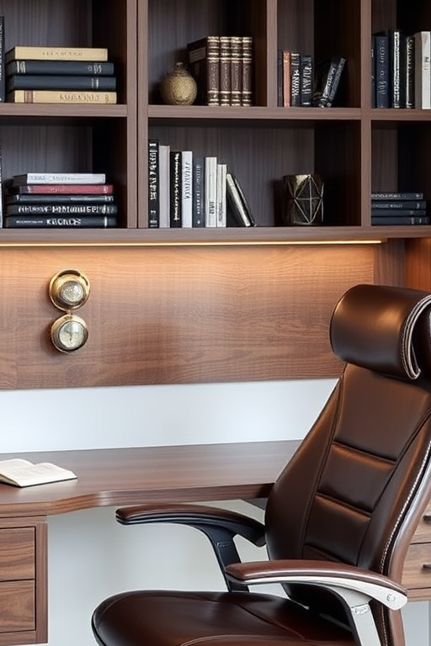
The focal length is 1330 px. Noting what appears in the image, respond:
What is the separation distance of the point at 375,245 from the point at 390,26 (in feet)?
2.07

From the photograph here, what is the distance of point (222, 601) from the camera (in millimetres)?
3002

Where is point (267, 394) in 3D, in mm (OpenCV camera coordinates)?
(145, 200, 3777)

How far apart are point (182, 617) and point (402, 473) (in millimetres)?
549

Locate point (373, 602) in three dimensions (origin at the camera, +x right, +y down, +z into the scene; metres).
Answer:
(0.31, 0.56, 2.70)

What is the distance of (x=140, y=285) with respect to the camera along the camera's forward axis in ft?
12.0

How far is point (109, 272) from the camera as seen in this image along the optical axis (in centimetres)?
362

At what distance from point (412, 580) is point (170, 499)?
2.02ft

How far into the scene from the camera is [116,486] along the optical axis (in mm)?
3052

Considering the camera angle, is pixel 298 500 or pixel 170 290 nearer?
pixel 298 500

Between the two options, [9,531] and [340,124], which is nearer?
[9,531]

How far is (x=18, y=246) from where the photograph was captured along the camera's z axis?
11.4 feet

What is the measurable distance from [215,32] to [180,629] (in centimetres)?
173

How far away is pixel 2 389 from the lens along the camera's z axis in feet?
11.6

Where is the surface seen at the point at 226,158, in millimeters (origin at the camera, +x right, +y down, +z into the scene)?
(31, -455, 3690)

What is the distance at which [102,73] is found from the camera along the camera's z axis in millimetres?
3332

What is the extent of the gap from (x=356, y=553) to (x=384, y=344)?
45cm

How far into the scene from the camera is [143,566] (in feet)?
12.1

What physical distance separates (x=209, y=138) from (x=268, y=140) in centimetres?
18

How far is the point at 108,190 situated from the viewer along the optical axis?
11.1 feet

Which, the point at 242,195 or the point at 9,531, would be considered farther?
the point at 242,195
